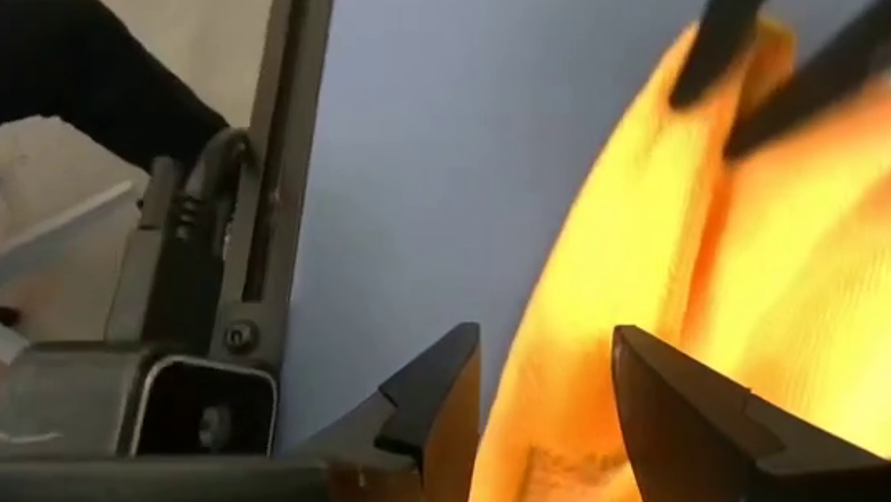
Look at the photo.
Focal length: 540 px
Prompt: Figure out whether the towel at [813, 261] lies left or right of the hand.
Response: Right.

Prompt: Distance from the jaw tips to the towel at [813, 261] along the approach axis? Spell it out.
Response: Four centimetres.

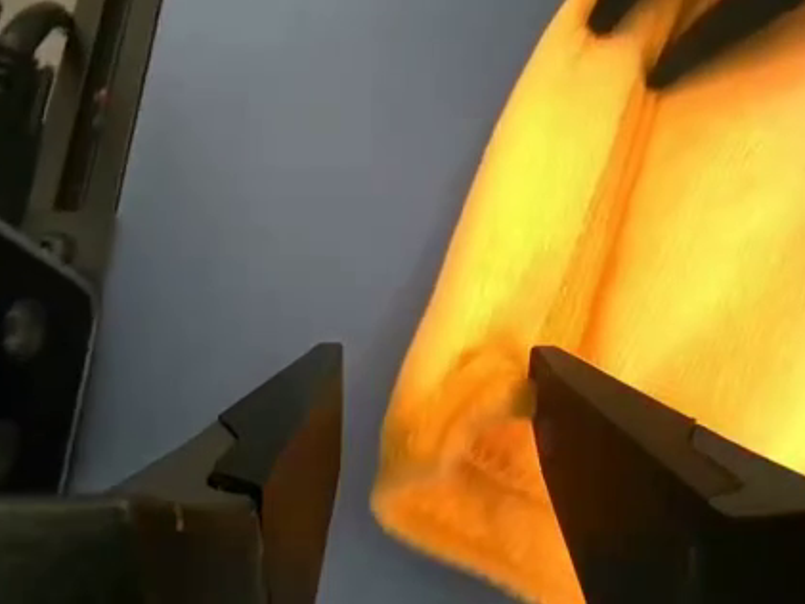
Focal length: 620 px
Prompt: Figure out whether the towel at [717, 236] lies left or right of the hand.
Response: Right.

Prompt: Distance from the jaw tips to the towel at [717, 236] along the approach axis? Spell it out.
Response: Four centimetres.

